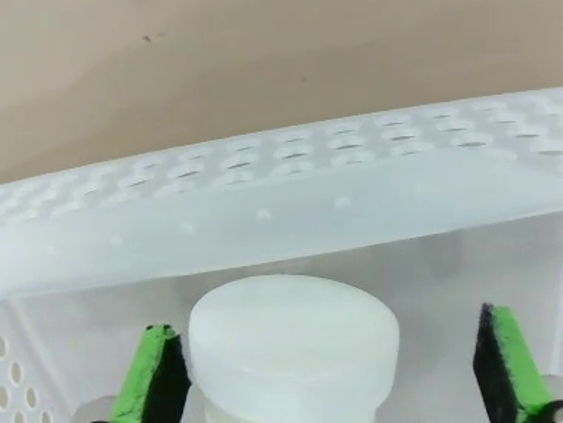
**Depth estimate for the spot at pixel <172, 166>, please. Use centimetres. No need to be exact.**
13 centimetres

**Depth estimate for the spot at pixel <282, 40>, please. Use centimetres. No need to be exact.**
13 centimetres

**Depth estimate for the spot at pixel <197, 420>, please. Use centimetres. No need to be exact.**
19 centimetres

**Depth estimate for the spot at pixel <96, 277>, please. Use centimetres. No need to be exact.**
7 centimetres

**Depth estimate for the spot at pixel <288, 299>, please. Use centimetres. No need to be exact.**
13 centimetres

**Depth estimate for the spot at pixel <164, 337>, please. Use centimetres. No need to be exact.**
13 centimetres

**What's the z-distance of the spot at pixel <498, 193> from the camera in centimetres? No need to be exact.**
7 centimetres

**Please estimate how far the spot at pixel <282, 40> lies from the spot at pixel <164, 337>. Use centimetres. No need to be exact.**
8 centimetres

